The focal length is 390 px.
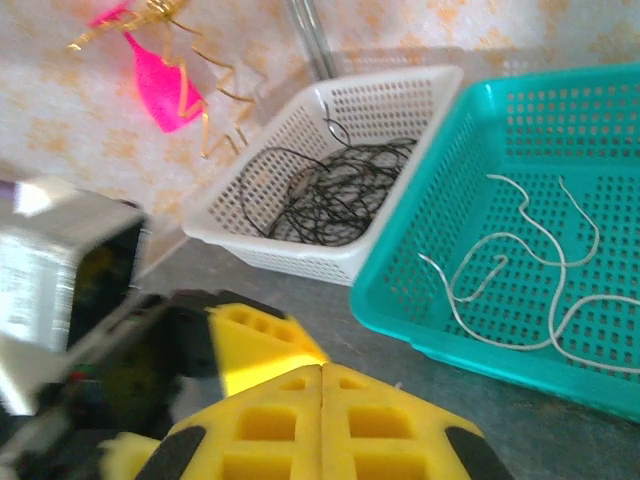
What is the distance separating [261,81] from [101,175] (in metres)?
0.327

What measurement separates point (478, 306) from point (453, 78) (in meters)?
0.297

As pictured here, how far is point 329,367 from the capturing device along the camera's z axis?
0.286 feet

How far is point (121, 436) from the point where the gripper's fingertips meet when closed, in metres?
0.077

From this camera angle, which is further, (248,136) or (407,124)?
(248,136)

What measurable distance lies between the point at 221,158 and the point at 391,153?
12.89 inches

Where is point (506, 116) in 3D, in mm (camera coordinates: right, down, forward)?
(217, -143, 461)

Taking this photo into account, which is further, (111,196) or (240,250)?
(111,196)

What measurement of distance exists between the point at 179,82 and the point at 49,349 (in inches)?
21.08

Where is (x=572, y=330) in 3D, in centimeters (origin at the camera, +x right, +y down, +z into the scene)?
(20.8, 7.8, 32.4)

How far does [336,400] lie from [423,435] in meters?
0.017

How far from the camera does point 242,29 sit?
0.675 m

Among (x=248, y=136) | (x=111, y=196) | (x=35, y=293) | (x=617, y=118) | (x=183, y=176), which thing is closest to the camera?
(x=35, y=293)

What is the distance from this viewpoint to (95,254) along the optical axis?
119 mm

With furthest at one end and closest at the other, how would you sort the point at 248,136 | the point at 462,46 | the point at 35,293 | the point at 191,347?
the point at 248,136 → the point at 462,46 → the point at 191,347 → the point at 35,293

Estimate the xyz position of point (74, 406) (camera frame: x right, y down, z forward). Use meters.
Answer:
(-0.091, 0.062, 0.141)

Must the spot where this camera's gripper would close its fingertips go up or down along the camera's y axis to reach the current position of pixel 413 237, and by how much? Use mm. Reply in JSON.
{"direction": "up", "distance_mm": 35}

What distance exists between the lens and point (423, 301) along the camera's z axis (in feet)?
1.212

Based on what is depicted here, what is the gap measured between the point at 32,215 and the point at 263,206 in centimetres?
44.6

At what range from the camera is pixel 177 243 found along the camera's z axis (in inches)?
25.83

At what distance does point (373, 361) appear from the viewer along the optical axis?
1.222 feet

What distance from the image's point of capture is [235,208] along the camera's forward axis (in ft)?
1.724

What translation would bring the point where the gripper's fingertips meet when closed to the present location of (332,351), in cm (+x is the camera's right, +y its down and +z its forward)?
(0.8, 8.1, 30.3)

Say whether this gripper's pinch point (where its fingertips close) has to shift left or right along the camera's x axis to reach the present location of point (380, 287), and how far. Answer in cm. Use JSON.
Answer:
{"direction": "right", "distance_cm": 4.5}

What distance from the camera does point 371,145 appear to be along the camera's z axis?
24.53 inches

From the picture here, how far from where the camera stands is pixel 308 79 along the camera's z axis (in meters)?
0.793

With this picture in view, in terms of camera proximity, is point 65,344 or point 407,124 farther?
point 407,124
